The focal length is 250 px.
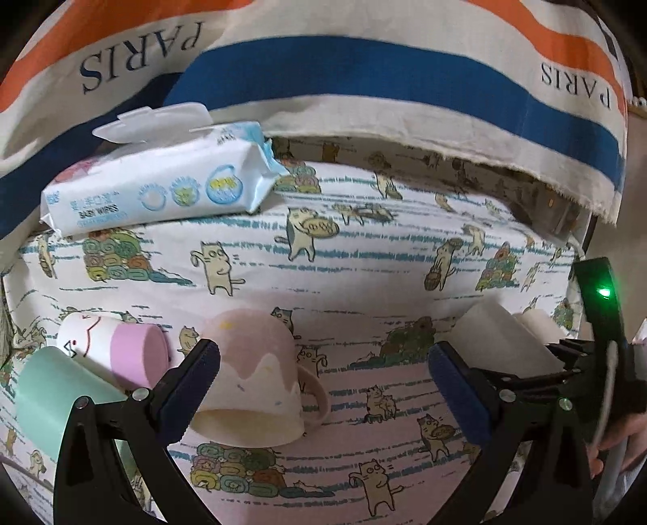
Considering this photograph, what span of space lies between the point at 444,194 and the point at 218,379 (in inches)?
12.18

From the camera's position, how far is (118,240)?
0.482ft

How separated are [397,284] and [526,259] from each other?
20.2 centimetres

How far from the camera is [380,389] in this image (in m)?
0.222

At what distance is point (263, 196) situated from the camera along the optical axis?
0.524 feet

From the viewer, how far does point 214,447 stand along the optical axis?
150 mm

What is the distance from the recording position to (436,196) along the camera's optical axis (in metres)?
0.273

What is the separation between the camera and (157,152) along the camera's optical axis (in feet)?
0.425

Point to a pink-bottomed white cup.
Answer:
(113,347)

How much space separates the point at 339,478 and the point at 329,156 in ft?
1.110

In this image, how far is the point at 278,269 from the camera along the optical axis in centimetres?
18.6

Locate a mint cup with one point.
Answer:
[57,392]

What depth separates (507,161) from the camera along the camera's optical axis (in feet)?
0.703

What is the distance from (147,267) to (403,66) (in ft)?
0.940

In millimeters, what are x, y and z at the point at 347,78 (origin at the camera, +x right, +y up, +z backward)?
(23, 177, -179)

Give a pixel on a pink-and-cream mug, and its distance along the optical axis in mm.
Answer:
[255,376], 136 mm

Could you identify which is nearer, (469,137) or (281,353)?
(281,353)

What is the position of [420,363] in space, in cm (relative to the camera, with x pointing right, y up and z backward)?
(11.2, -10.7, -25.4)

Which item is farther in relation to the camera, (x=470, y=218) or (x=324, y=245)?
(x=470, y=218)

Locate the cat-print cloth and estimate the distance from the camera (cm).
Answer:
[364,259], 19.5 cm
